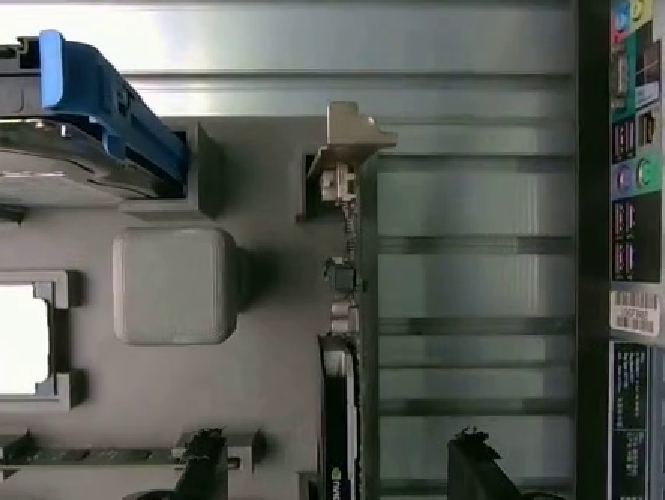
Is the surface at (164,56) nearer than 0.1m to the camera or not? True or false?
False

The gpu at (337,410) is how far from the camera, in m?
The camera is 0.205m from the gpu at (337,410).

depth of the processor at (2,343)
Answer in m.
I'd estimate 0.258m.

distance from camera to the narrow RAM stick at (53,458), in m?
Roughly 0.257m from the viewpoint.

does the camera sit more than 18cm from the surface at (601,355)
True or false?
True

